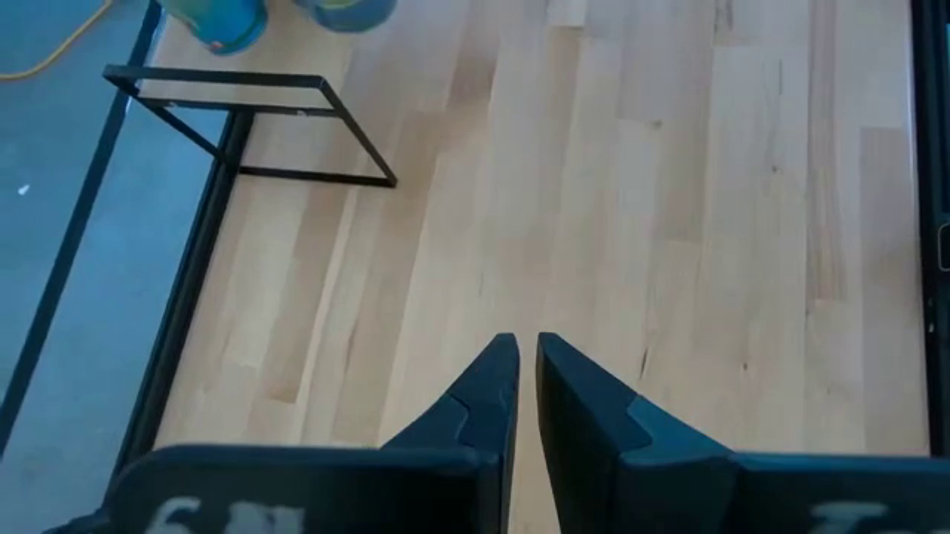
**Question:** Estimate the left/right move needed to align the gripper with the blue-labelled can @ column 226, row 22. Tell me briefly.
**Answer:** Maybe 22.3 centimetres to the left.

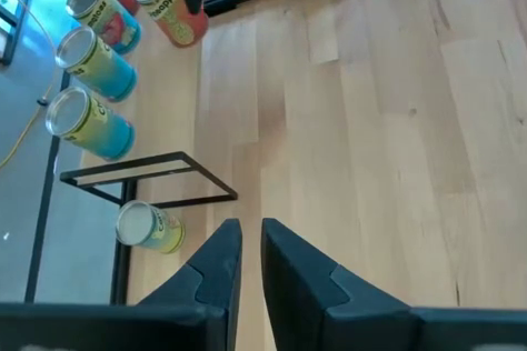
**Question:** Estimate the left/right move needed to align the gripper with the blue-labelled can @ column 87, row 58. Tell me briefly.
**Answer:** Maybe 18.3 centimetres to the left.

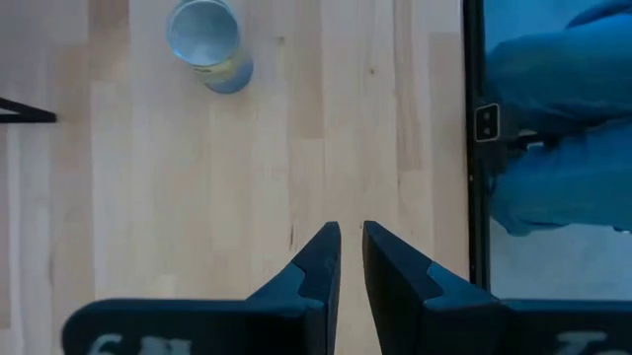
**Question:** Estimate the left/right move needed to align the gripper with the can. Tell me briefly.
**Answer:** Maybe 12.0 centimetres to the left.

